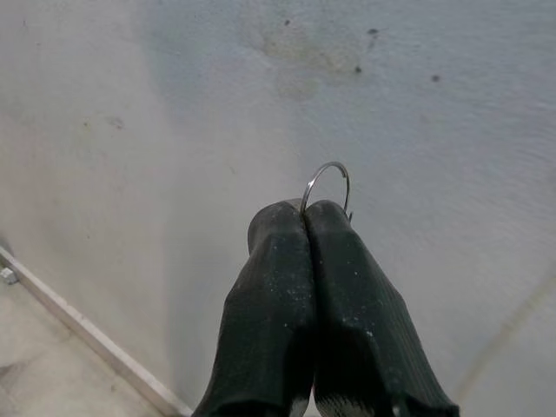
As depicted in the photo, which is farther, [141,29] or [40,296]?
[40,296]

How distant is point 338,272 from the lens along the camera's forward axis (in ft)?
0.212

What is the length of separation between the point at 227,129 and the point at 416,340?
1.041ft

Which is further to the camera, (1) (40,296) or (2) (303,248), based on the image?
(1) (40,296)

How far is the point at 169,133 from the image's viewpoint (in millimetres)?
407

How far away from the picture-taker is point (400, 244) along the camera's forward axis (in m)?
0.287

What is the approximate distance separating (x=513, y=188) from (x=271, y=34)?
0.696ft

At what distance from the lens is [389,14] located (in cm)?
23.1

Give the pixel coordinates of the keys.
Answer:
(328, 184)

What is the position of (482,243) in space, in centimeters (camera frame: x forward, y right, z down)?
(25.0, 14.7, 2.6)

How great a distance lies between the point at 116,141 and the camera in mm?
479

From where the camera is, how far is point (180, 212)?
453 millimetres

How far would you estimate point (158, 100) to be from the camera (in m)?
0.396

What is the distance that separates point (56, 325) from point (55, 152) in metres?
0.579

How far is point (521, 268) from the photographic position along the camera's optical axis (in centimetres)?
24.2

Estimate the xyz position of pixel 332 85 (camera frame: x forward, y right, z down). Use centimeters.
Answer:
(27.2, 4.3, -9.4)

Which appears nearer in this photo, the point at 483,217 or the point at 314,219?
the point at 314,219

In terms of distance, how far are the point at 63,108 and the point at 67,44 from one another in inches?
4.10
